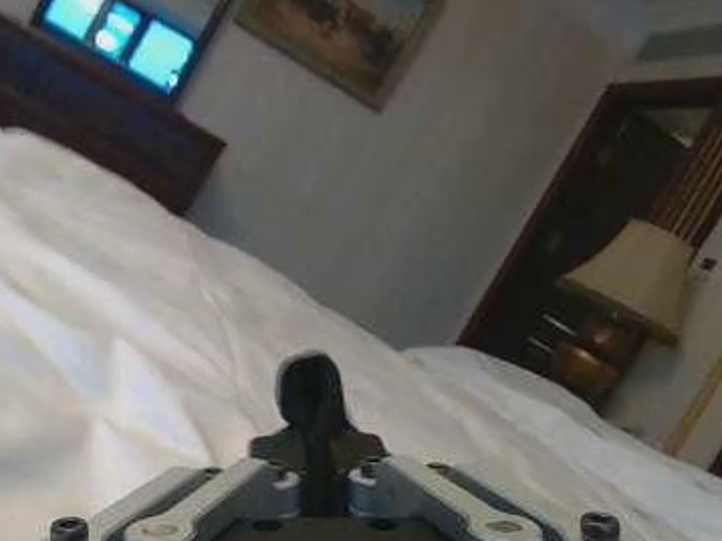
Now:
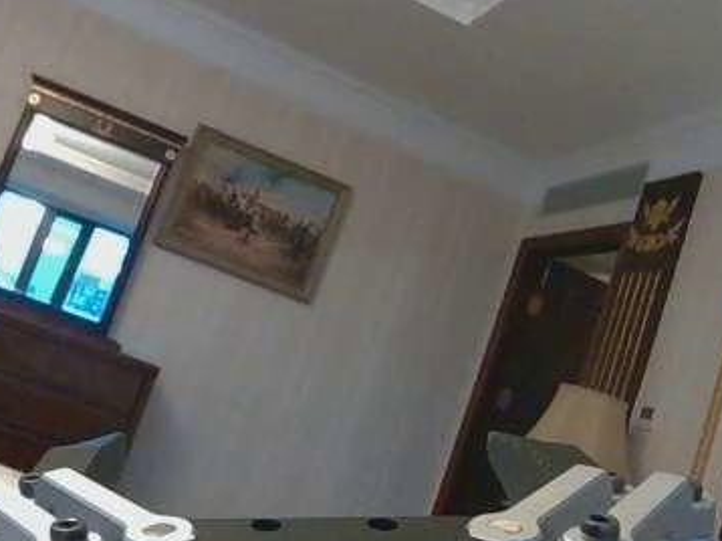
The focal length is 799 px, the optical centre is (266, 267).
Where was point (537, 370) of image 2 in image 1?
[594, 218]
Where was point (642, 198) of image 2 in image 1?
out of view
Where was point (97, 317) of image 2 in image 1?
[167, 88]
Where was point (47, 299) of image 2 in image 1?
[117, 63]
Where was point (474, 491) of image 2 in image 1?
[506, 323]
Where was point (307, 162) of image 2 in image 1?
out of view
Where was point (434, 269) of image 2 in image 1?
[512, 99]
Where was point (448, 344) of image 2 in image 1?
[510, 178]
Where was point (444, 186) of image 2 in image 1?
[541, 14]
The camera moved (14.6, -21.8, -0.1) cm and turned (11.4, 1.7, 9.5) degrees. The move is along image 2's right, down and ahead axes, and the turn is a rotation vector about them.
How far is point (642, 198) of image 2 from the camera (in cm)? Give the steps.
In image 1: out of view, so can't triangulate
Depth by eye: about 321.0 cm
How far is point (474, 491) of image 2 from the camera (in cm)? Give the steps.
In image 1: (506, 323)
Lens distortion: small
With the camera's turn undone = (506, 323) rotated by (-11.4, -1.7, -9.5) degrees = (506, 445)
Parallax in y = 445 - 491 = -46 px
Pixels from centre = 445 - 267 = 178 px
Depth = (focal length * move down - pixels from centre * move ahead) / parallax = (799 * (-21.8) - 178 * (-0.1)) / (-46) = (-17418.2 - (-17.8)) / (-46) = -17400.4 / (-46) = 378.3 cm
